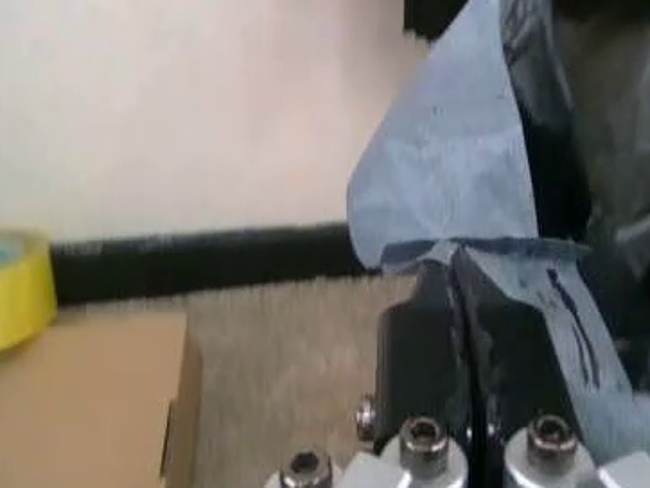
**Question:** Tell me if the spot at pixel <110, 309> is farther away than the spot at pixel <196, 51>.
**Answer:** yes

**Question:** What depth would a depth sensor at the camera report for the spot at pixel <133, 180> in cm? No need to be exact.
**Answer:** It's about 53 centimetres away.

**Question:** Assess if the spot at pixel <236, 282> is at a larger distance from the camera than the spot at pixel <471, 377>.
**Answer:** yes

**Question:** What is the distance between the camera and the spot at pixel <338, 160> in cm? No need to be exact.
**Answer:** The camera is 53 centimetres from the spot at pixel <338, 160>.

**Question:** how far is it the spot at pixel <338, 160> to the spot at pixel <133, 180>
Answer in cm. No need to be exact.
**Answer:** Close to 18 centimetres.

